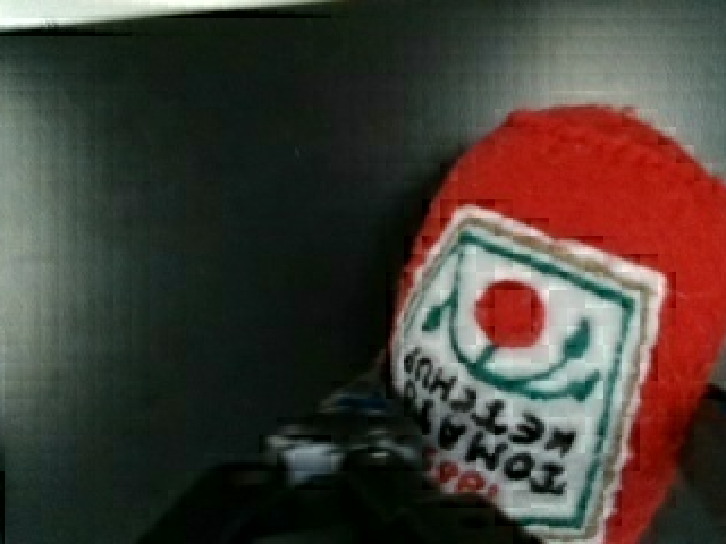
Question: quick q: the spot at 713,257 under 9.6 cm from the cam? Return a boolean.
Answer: False

